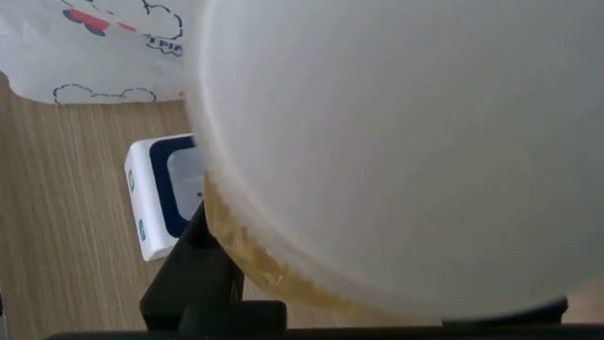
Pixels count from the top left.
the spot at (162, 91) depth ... 0.31 metres
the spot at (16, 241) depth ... 0.24 metres
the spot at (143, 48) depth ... 0.26 metres
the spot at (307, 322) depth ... 0.30 metres
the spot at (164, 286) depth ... 0.07 metres
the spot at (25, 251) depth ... 0.24 metres
